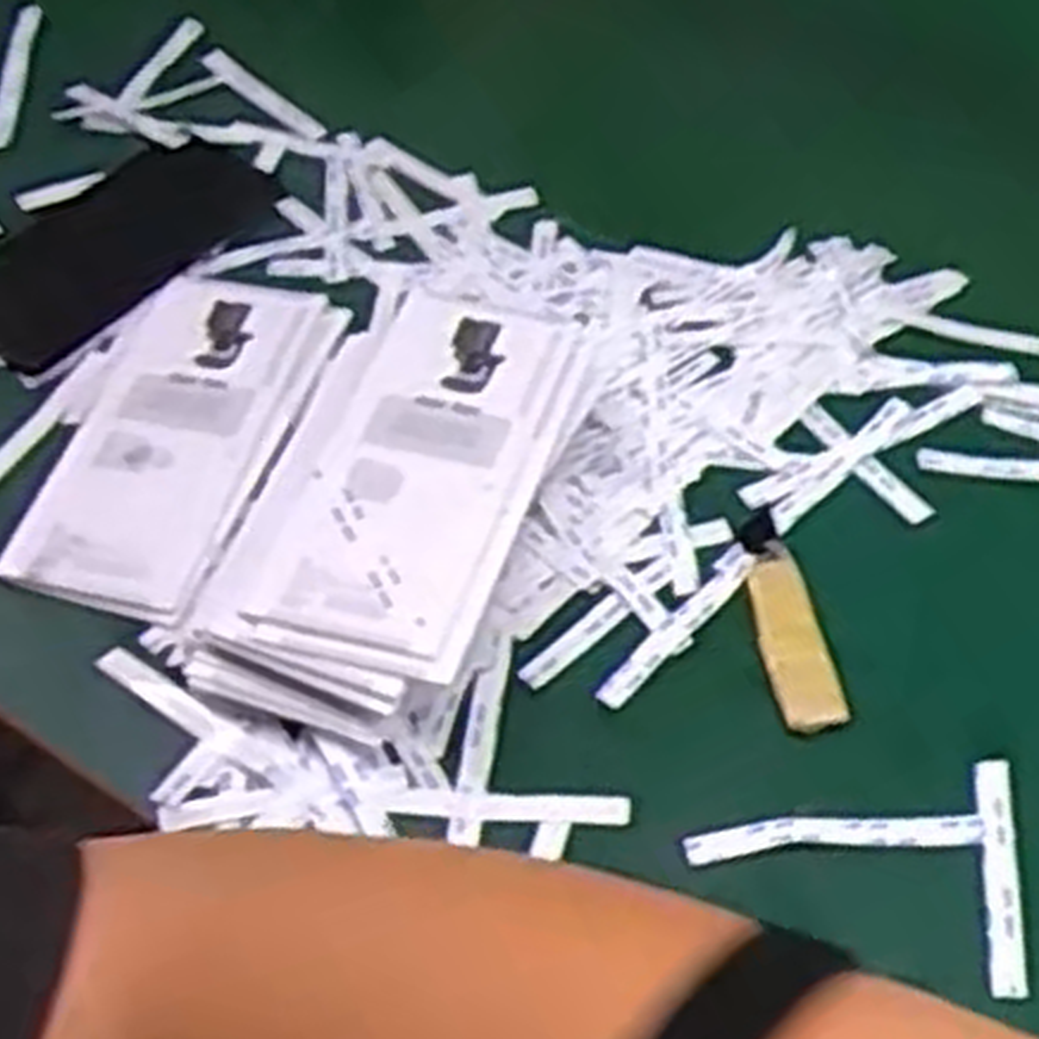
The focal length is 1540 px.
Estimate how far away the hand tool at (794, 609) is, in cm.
59.0
